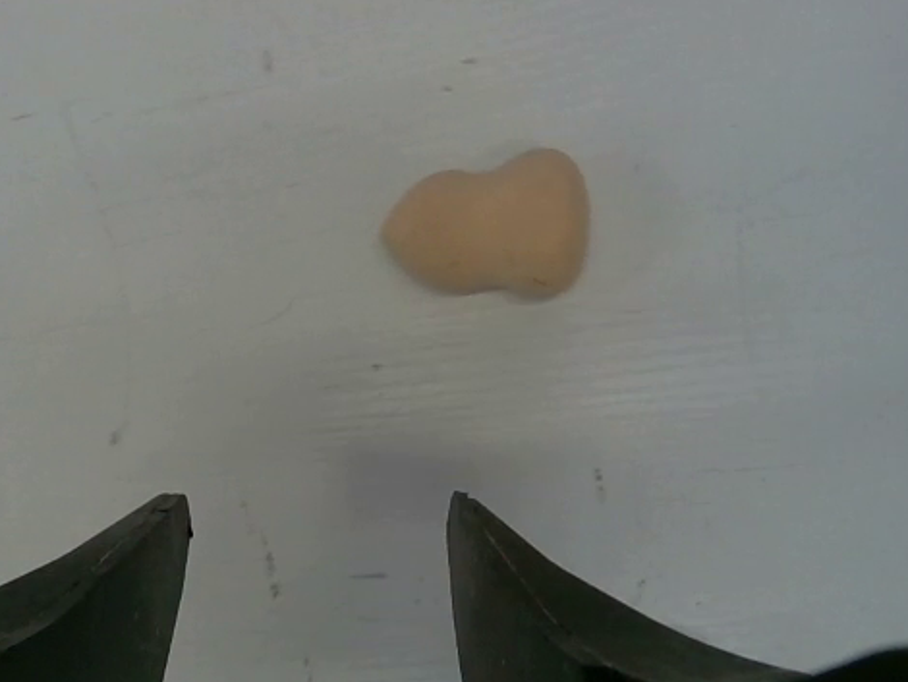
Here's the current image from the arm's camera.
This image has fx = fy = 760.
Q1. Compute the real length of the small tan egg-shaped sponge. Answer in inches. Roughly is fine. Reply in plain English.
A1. The physical length of the small tan egg-shaped sponge comes to roughly 2 in.

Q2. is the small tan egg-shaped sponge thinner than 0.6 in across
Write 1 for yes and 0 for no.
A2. 0

